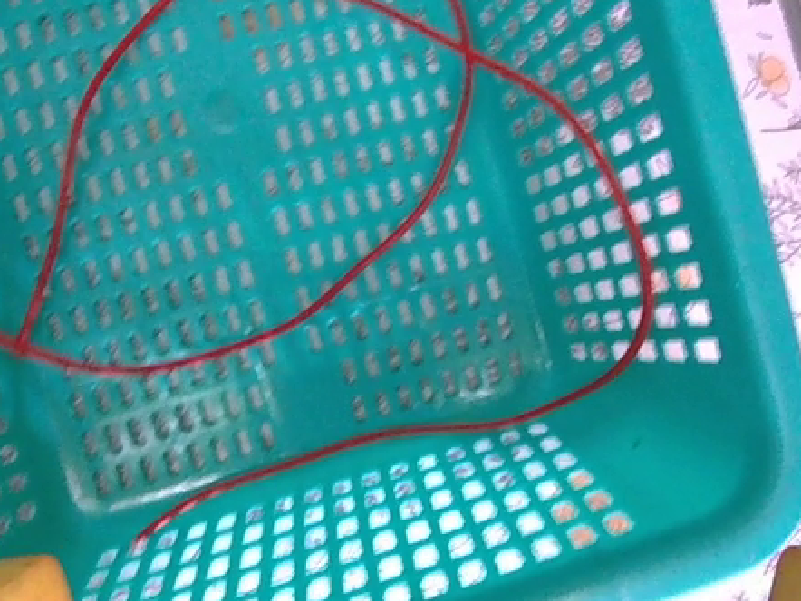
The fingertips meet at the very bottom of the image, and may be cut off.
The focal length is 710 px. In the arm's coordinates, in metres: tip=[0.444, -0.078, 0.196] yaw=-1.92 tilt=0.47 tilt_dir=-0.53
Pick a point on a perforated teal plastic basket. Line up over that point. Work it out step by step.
Perforated teal plastic basket: at (707, 489)
Going straight down, the gripper lands at: (372, 423)
Offset right in the image ≈ 0.087 m
Offset up in the image ≈ -0.010 m
Image right, in the arm's axes = (cos(yaw), sin(yaw)) = (cos(-1.92), sin(-1.92)) = (-0.342, -0.940)
Image up, in the arm's axes = (-sin(yaw), cos(yaw)) = (0.940, -0.342)
Move = offset right × image right + offset up × image up = 0.087 × (-0.342, -0.940) + (-0.010) × (0.940, -0.342) = (-0.039, -0.078) m
Goal = tip + move = (0.444, -0.078) + (-0.039, -0.078) = (0.405, -0.156) m
Distance to move = √((-0.039)² + (-0.078)²) = 0.087 m
Lined up before moving (within 0.02 m)? 0.087 ≥ 0.02, so no
